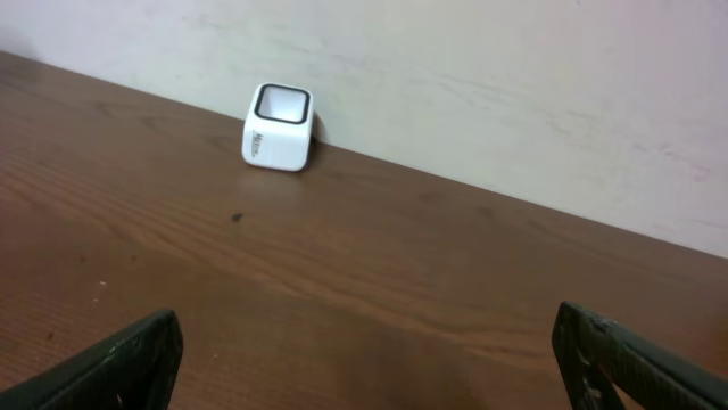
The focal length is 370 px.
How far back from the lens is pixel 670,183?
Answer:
54.5 cm
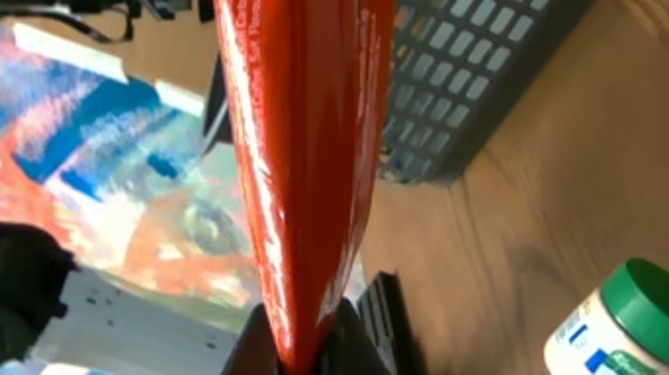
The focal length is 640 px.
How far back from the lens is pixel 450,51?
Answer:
61.3 cm
